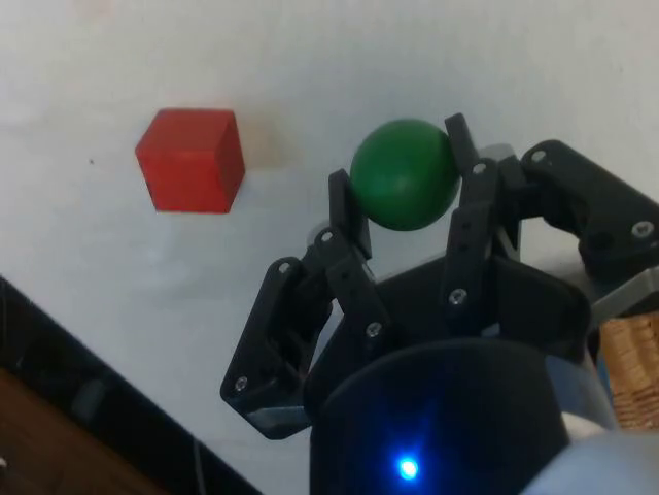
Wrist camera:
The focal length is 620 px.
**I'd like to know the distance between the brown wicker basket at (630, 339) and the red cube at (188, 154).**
35.8 centimeters

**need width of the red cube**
Looks like 7.1 centimeters.

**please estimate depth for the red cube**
Roughly 37.3 centimeters.

